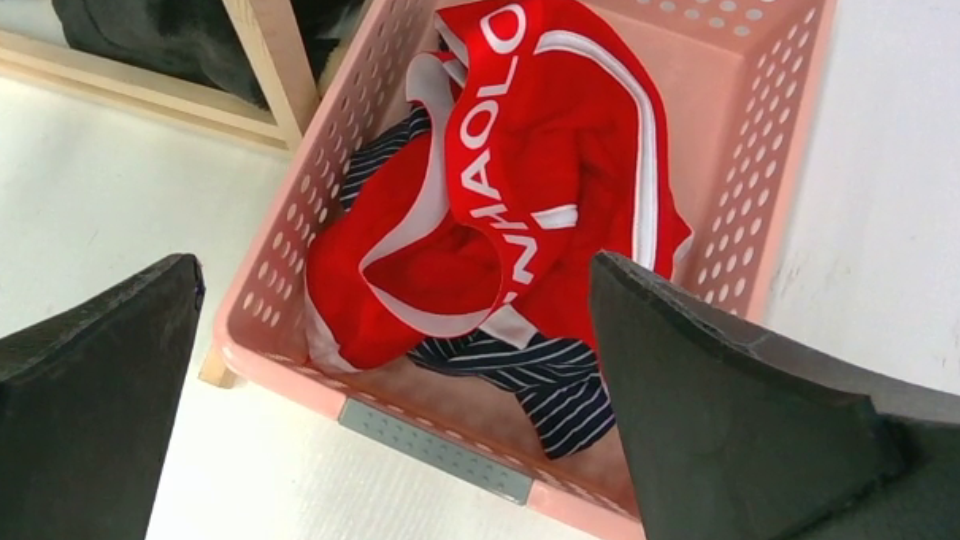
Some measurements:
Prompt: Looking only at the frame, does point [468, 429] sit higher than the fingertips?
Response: No.

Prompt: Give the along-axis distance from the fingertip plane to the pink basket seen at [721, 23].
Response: 24.2 centimeters.

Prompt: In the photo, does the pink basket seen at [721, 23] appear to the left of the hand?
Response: No.

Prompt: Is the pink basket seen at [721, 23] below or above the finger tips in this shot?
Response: Above.

